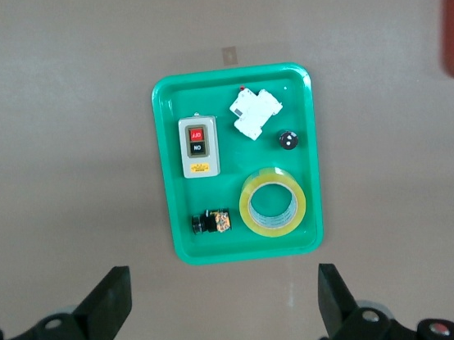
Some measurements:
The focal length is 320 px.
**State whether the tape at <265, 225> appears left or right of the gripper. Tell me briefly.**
Should be right.

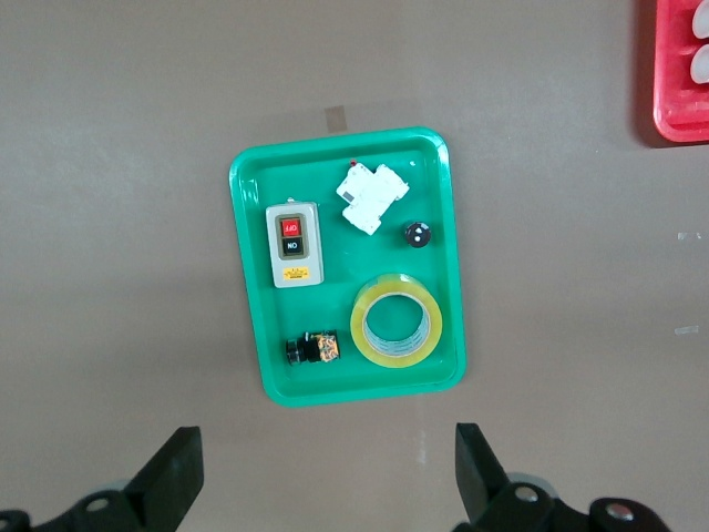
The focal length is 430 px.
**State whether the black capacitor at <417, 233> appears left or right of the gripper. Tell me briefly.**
Should be right.

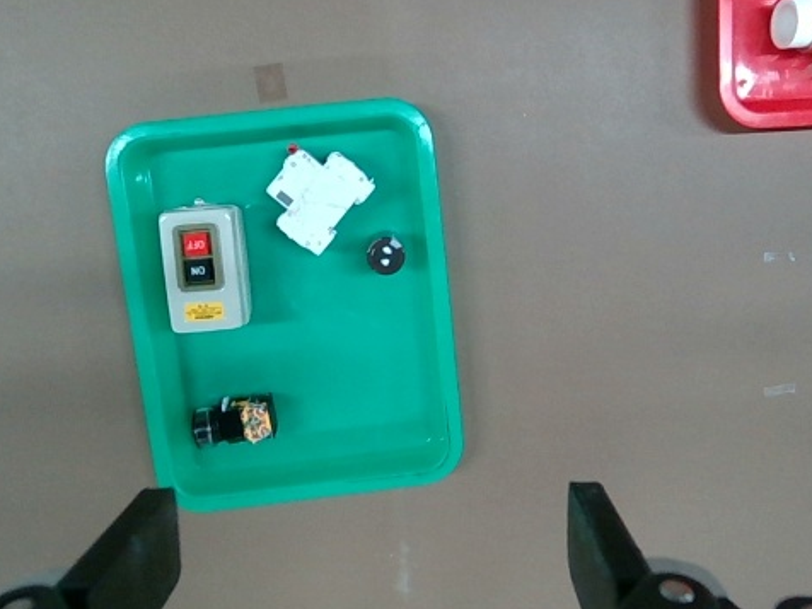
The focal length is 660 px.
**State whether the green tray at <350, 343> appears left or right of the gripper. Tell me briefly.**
Should be left.

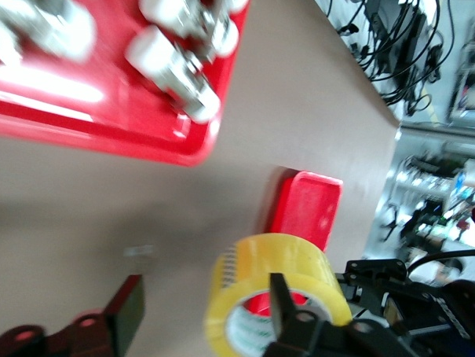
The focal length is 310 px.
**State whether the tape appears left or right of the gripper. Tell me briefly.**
Should be right.

